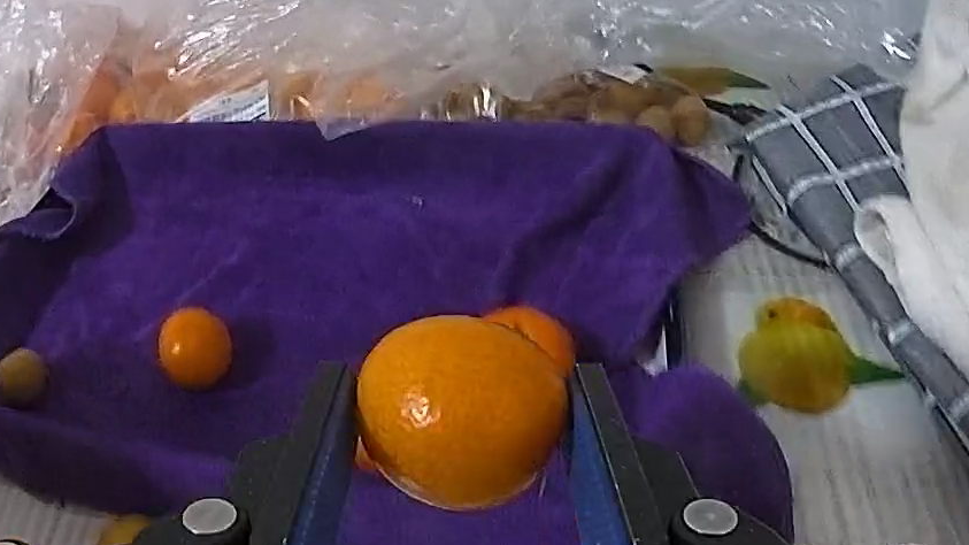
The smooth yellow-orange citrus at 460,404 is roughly 33 mm across.
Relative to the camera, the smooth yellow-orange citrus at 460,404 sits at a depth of 105 mm.
